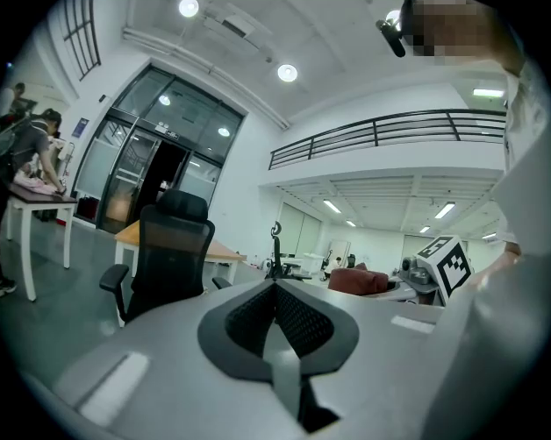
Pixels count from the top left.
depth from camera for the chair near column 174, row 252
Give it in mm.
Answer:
Approximately 703 mm
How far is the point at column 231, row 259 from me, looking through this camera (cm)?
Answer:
Approximately 106.9 cm
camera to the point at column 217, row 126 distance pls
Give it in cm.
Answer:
Approximately 316.7 cm
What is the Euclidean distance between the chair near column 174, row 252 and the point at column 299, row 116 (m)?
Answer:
Approximately 4.874 m
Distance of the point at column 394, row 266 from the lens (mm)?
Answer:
Approximately 4176 mm
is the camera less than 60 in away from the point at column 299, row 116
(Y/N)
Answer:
N
